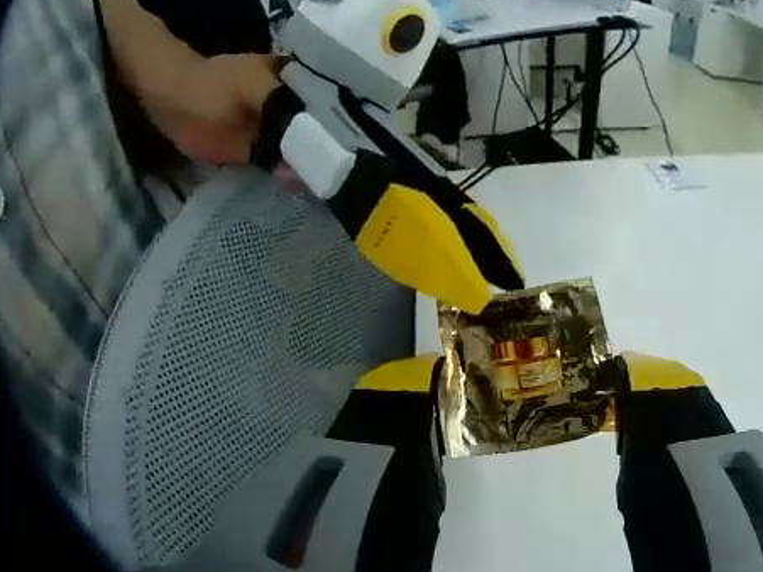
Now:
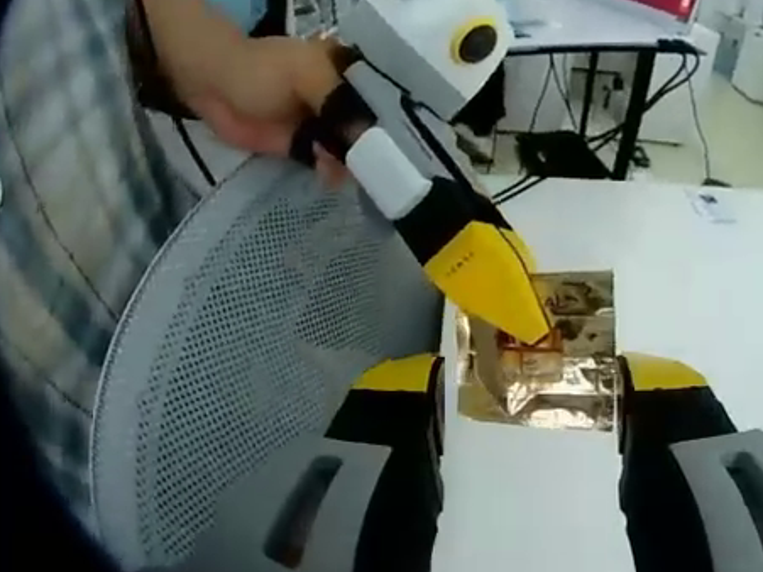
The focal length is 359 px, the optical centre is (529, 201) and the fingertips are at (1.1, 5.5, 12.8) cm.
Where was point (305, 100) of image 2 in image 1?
[248, 101]
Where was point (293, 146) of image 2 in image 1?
[252, 152]
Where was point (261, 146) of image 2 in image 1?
[224, 156]
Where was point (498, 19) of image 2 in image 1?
[422, 8]
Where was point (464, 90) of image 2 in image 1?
[401, 79]
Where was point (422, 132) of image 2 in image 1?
[356, 119]
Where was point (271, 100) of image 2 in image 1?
[222, 107]
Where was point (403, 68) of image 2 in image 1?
[339, 66]
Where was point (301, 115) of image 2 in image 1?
[253, 121]
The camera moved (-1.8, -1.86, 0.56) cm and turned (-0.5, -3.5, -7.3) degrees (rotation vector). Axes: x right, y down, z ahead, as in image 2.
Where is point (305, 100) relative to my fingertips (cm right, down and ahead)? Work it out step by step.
Same point in image 1: (248, 101)
Lens distortion: too large to triangulate
Depth ~ 13.7 cm
Right of the camera ~ -10.3 cm
Down from the camera ~ -4.7 cm
From the fingertips = (right, down, depth) - fingertips = (-10.3, -4.7, 13.7) - (1.1, 5.5, 12.8) = (-11.4, -10.2, 0.9) cm
If I closed now, would that point be between the fingertips? no
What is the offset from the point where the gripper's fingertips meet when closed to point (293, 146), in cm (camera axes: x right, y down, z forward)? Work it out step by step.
Same point in image 1: (252, 152)
Lens distortion: too large to triangulate
Depth ~ 16.5 cm
Right of the camera ~ -13.0 cm
Down from the camera ~ -3.1 cm
From the fingertips = (right, down, depth) - fingertips = (-13.0, -3.1, 16.5) - (1.1, 5.5, 12.8) = (-14.1, -8.6, 3.7) cm
If I closed now, would that point be between the fingertips? no
